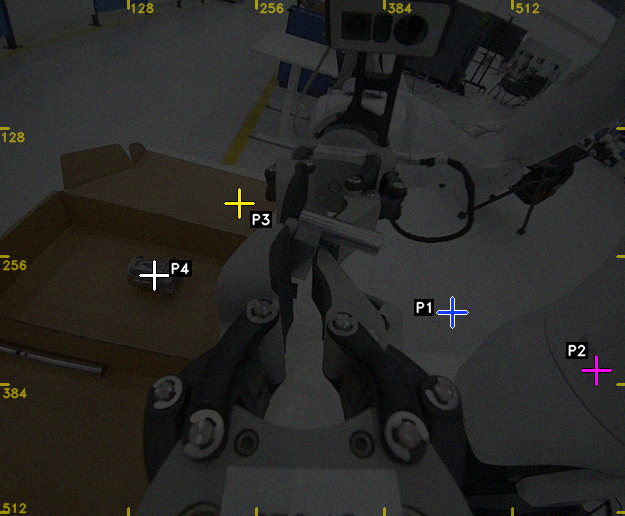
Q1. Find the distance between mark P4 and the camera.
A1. Approximately 37.3 cm.

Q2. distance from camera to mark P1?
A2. Approximately 152.6 cm.

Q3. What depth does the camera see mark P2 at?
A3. Approximately 25.8 cm.

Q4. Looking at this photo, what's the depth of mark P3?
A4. Approximately 57.9 cm.

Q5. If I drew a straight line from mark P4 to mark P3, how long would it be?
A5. Approximately 25.7 cm.

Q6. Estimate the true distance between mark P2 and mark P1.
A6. Approximately 137.3 cm.

